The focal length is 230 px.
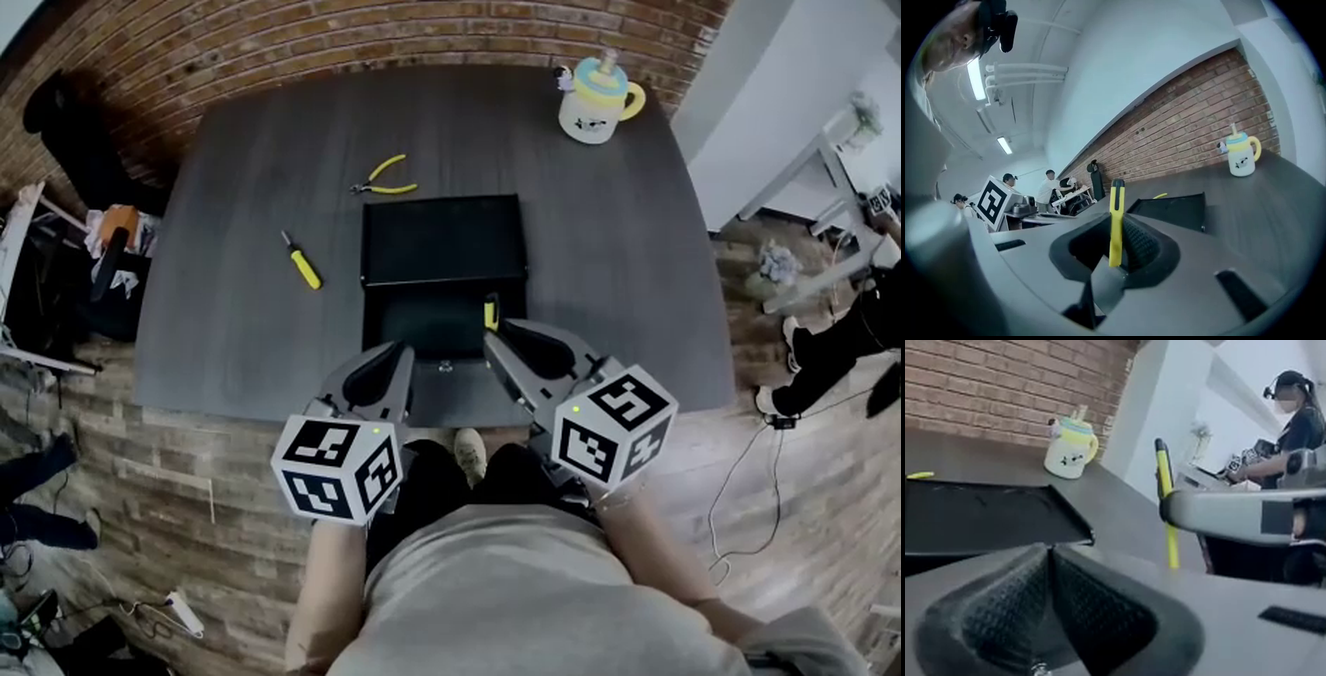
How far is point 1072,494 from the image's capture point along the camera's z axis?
0.59 m

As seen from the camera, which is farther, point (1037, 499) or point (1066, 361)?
point (1066, 361)

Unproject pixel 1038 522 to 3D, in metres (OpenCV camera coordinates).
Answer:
(-0.101, 0.023, 0.310)

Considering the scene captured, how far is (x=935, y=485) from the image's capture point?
0.26 meters

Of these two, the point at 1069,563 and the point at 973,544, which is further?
the point at 973,544

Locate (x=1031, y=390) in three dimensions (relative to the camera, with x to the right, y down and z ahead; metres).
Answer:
(-0.316, -0.456, 0.800)

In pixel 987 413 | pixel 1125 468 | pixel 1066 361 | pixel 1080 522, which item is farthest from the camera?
pixel 1125 468

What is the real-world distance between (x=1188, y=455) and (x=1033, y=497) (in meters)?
1.50

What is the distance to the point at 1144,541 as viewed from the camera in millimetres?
526

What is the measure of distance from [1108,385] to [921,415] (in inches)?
33.00

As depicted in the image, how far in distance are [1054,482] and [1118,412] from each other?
2.313 ft

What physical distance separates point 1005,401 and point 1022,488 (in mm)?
600

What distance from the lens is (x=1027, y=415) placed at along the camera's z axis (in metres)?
0.85

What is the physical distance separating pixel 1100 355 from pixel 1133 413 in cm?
31.5

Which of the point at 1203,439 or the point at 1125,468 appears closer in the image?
the point at 1125,468

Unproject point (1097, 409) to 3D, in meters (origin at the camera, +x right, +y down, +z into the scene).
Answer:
(-0.071, -0.466, 1.062)

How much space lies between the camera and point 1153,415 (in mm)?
1054

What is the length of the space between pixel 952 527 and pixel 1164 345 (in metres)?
1.09

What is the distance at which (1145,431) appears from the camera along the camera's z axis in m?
1.07

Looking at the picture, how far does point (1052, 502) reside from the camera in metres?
0.37

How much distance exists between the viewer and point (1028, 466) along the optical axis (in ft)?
2.05

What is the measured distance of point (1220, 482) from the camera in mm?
1568

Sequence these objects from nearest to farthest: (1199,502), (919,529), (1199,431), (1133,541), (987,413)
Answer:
(1199,502) → (919,529) → (1133,541) → (987,413) → (1199,431)
